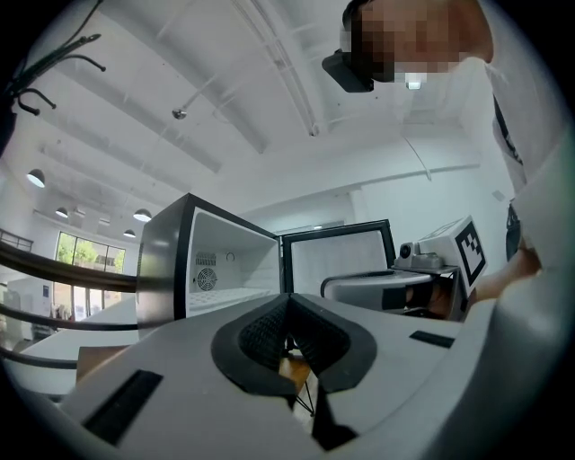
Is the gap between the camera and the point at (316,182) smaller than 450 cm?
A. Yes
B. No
A
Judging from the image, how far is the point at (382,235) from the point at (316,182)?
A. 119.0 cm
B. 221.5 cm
B
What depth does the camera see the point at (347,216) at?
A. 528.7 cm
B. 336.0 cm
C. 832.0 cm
B
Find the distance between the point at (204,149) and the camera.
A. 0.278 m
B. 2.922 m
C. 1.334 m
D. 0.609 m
B
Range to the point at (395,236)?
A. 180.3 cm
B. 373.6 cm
A
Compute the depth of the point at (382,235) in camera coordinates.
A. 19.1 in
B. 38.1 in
A
